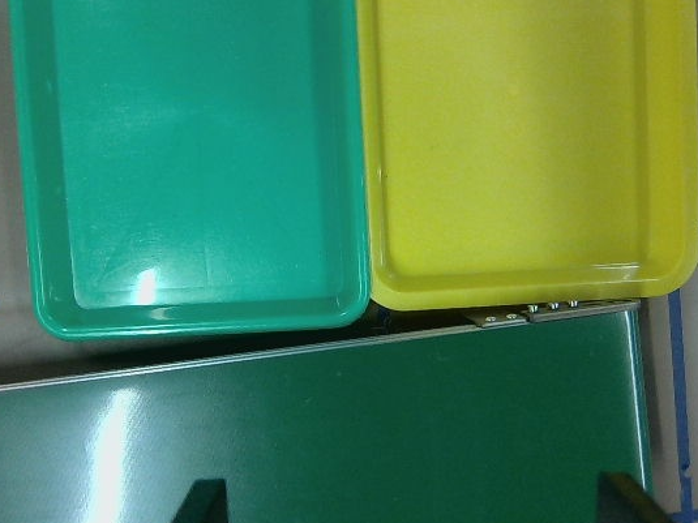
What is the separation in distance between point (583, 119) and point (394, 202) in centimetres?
16.6

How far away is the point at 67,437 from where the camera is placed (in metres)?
0.42

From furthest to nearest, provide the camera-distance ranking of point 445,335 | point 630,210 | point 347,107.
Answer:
point 630,210
point 347,107
point 445,335

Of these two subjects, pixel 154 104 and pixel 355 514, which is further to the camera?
pixel 154 104

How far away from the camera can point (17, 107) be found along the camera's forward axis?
1.489 feet

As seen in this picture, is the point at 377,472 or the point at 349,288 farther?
the point at 349,288

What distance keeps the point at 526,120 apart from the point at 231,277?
26.5 cm

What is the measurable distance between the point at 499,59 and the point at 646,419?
29.4cm

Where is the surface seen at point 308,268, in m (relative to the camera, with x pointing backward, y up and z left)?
(-0.477, -0.005, 0.032)

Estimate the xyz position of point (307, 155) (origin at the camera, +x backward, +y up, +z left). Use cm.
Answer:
(-47.3, 8.3, 3.2)

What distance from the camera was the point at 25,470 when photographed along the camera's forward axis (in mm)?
422

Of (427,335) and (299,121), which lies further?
(299,121)

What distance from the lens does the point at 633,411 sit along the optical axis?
0.42m

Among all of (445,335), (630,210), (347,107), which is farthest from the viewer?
(630,210)

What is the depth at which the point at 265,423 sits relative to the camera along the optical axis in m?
0.42

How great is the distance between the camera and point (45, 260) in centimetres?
46.0

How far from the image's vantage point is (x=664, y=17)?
0.46 meters

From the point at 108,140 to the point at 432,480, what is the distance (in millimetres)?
352

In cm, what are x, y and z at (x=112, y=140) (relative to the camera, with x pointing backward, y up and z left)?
(-47.2, 9.4, 18.2)

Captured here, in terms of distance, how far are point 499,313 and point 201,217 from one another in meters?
0.24

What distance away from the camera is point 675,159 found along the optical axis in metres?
0.46

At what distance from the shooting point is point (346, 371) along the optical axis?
42.1 centimetres

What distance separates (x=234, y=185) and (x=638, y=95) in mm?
329
